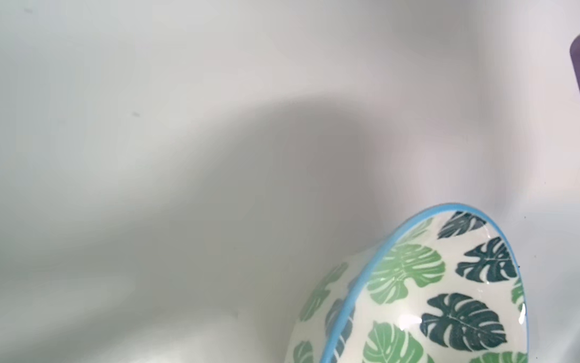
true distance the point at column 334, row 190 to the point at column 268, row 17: 0.076 m.
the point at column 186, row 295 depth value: 0.132 m.
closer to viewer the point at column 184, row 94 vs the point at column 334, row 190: The point at column 184, row 94.
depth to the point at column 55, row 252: 0.110 m.
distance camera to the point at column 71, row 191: 0.114 m.
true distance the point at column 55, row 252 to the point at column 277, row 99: 0.097 m.
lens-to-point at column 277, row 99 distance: 0.158 m.
